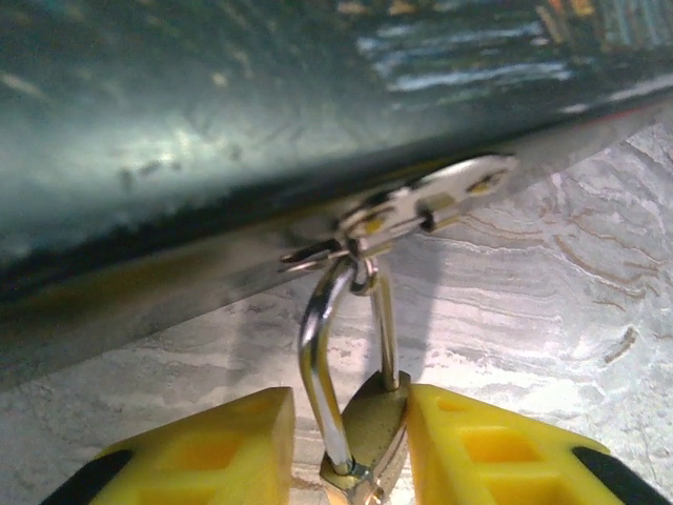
(1) Work out which of the hasp @ column 421, row 204 and the brass padlock @ column 381, row 422 is closer to the camera.
Solution: The hasp
(2) Which is further off, the spot at column 526, row 397 or the spot at column 309, row 43?
Solution: The spot at column 526, row 397
(3) Along the viewing direction, how far away is the spot at column 113, row 469 (centimetres)?
Solution: 5.9 cm
(4) How far is the spot at column 511, row 234 from where the picture was taken (centimetres)?
Solution: 15.3 cm
